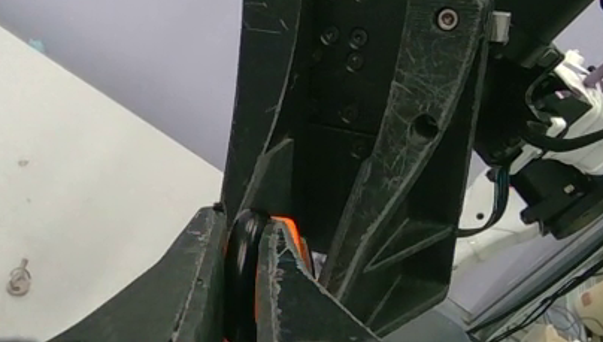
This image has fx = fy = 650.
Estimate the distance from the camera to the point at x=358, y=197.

About 18.1cm

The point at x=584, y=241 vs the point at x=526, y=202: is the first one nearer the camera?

No

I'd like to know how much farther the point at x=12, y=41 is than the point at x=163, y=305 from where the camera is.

About 74.7cm

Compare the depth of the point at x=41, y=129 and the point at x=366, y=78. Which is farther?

The point at x=41, y=129

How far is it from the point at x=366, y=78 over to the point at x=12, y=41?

About 76.1cm

